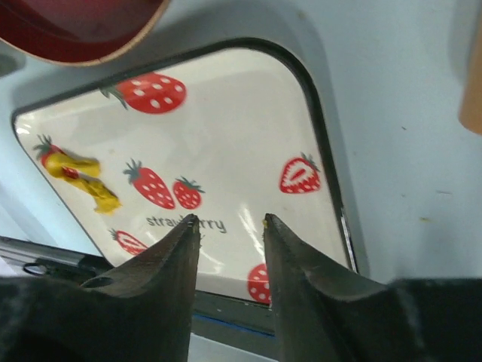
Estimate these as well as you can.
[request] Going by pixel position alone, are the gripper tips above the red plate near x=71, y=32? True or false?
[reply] False.
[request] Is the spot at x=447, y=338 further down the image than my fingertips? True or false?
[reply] True.
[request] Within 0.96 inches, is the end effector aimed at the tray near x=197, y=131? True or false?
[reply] False.
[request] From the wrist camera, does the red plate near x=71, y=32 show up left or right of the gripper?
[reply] left
